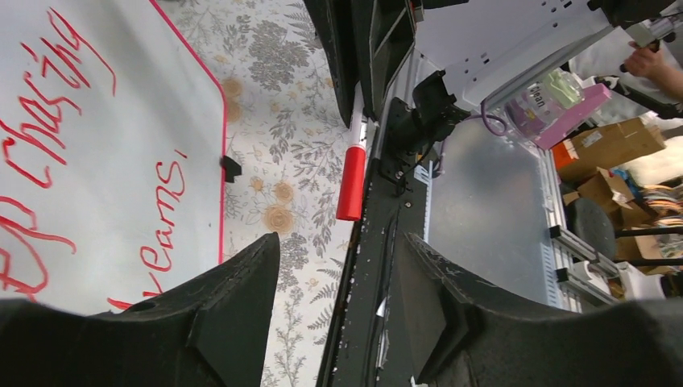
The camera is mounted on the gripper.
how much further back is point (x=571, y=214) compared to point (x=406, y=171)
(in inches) about 31.5 in
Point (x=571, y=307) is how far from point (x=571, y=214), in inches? about 32.5 in
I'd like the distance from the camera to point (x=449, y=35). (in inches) about 31.1 in
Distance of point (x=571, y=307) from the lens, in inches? about 29.1 in
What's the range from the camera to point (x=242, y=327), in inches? about 3.7 in
